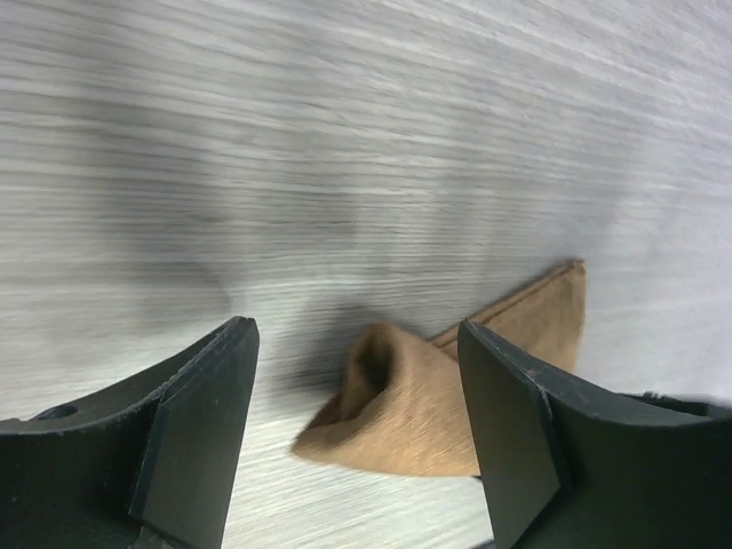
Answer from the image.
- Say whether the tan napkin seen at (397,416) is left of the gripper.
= No.
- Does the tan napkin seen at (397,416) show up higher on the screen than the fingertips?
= No.
